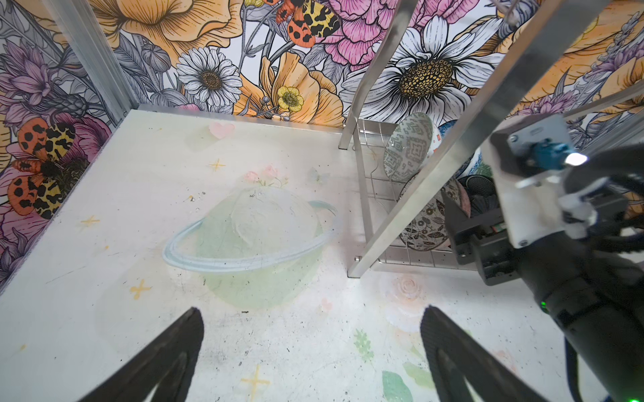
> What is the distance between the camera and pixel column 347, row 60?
That's 44.7 centimeters.
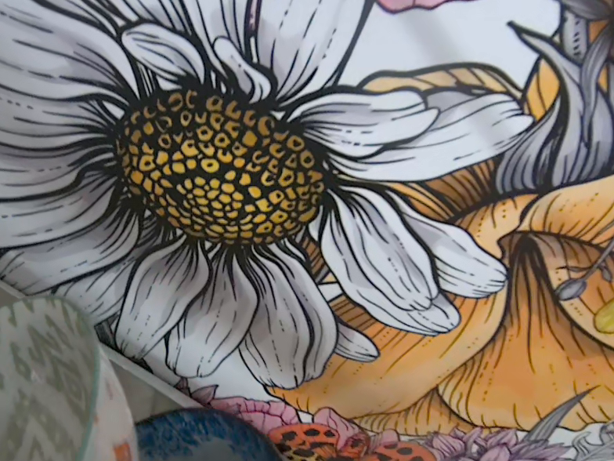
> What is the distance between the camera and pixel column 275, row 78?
That's 23.6 centimeters.
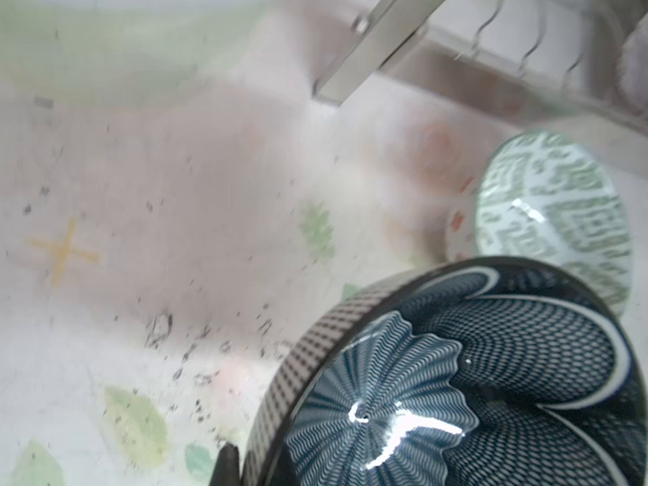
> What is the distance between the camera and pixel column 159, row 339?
That's 18.4 centimeters.
